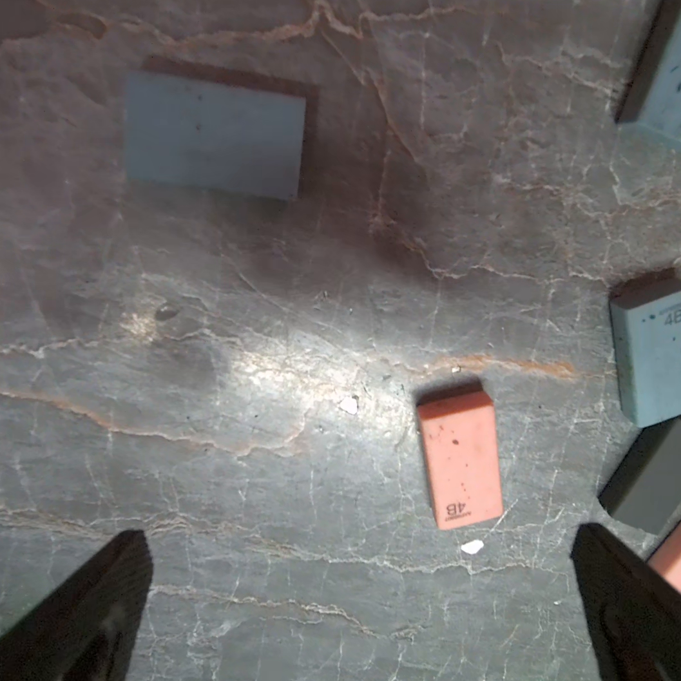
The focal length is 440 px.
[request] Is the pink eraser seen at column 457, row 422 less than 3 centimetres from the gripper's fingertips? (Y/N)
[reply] N
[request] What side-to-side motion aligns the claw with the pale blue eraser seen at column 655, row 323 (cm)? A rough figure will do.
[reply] right: 10
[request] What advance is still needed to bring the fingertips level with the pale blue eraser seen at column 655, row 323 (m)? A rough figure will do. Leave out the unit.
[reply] 0.06
